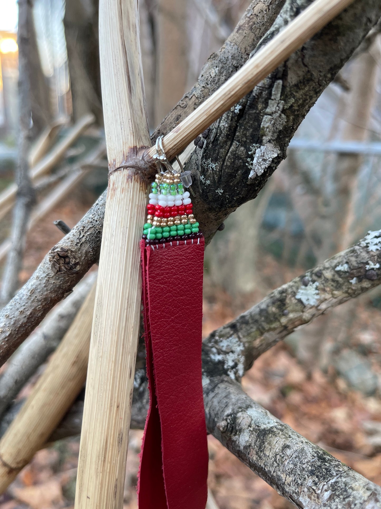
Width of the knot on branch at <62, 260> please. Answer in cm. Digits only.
1.3
